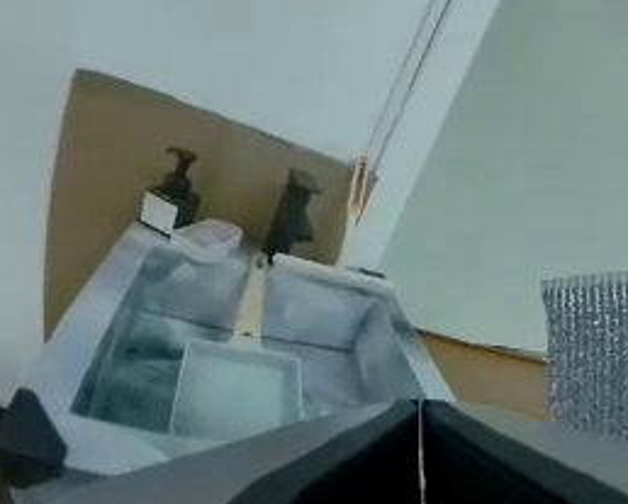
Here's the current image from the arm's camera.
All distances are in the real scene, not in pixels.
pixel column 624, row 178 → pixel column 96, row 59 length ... 1615mm.
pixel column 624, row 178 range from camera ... 1032mm.
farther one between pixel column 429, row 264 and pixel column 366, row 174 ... Pixel column 429, row 264.
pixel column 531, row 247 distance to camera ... 1103mm.
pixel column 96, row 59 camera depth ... 611mm.
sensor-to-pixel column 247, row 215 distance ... 749mm.
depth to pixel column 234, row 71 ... 652mm.
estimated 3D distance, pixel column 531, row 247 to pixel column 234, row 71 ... 1052mm.
